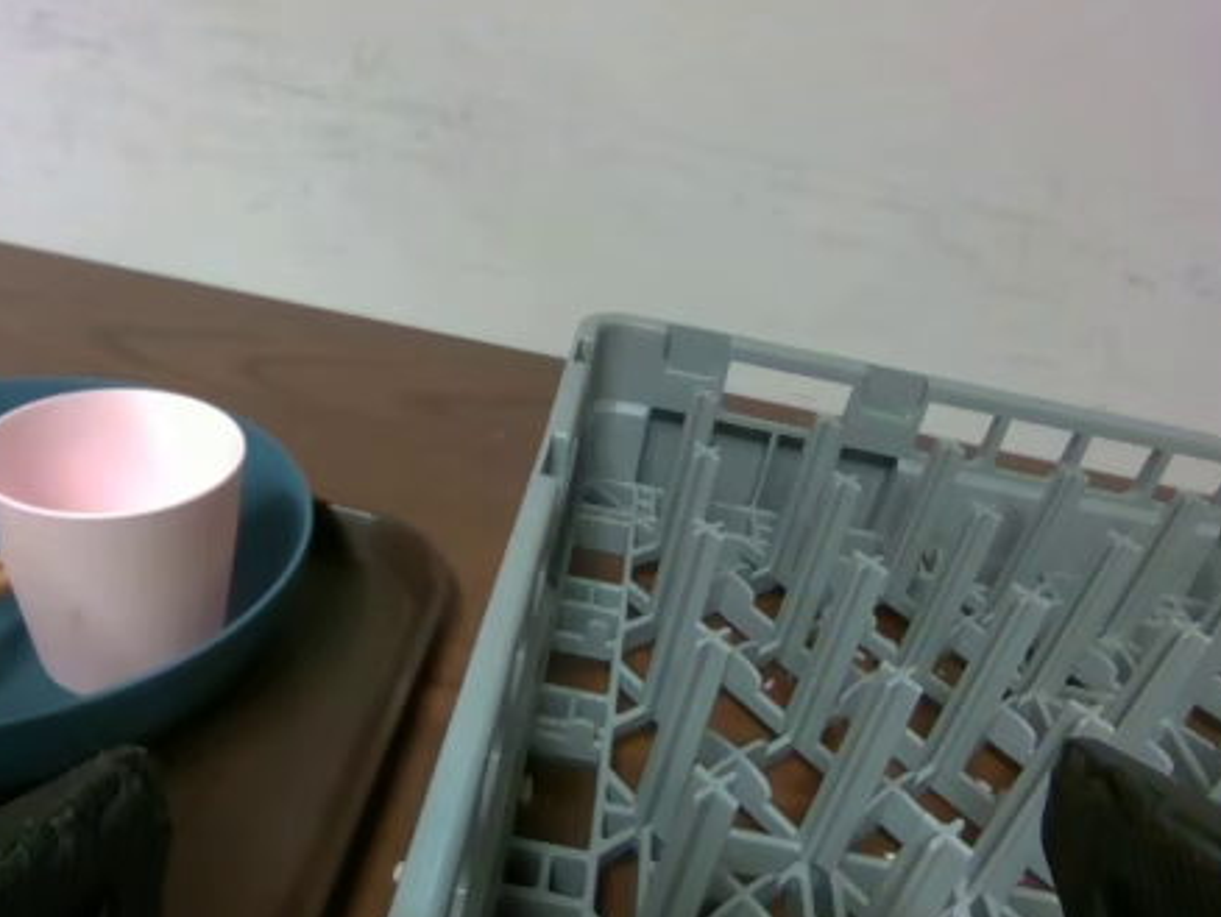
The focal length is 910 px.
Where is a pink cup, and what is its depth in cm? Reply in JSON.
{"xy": [107, 464], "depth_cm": 30.3}
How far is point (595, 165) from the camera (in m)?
0.547
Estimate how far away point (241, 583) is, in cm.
32.9
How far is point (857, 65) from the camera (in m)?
0.506
